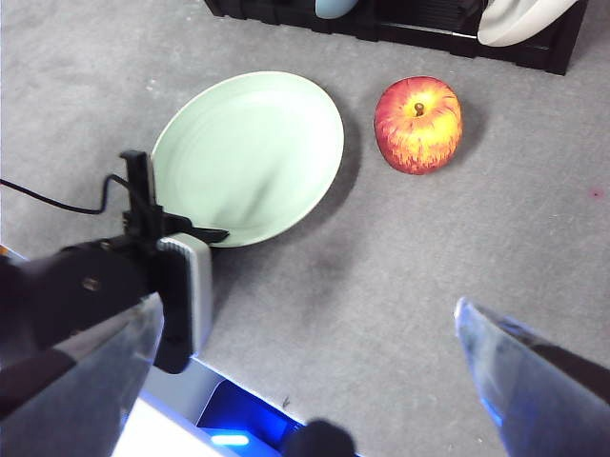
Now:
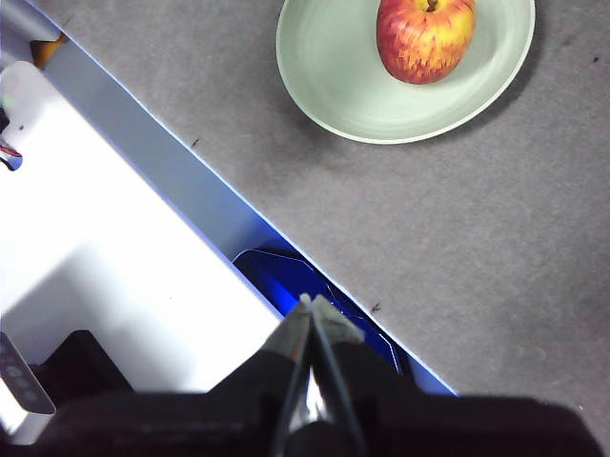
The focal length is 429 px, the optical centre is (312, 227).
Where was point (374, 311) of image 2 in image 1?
[285, 406]
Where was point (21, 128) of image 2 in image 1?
out of view
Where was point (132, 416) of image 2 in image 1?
on the gripper
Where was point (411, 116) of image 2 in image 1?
[276, 224]
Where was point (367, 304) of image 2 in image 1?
[278, 401]
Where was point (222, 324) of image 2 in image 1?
out of view
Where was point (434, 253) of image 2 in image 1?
[322, 335]
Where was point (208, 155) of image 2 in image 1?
hidden
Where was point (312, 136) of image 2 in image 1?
hidden
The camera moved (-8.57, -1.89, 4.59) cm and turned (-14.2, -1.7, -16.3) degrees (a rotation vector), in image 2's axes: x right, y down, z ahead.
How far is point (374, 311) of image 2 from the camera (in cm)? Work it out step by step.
Same point in image 1: (285, 406)
Lens distortion: small
Corrected for the turn = (285, 406) rotated by (14.2, 1.7, 16.3) degrees = (268, 280)
Parallax in x = 268 - 374 = -106 px
Pixels from centre = 268 - 312 = -44 px
Depth = (focal length * move right - pixels from centre * move ahead) / parallax = (429 * (-8.57) - (-44) * 4.59) / (-106) = (-3676.53 - (-201.96)) / (-106) = -3474.57 / (-106) = 32.8 cm
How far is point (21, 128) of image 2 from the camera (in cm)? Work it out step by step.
Same point in image 1: out of view, so can't triangulate
Depth by eye: about 45.5 cm
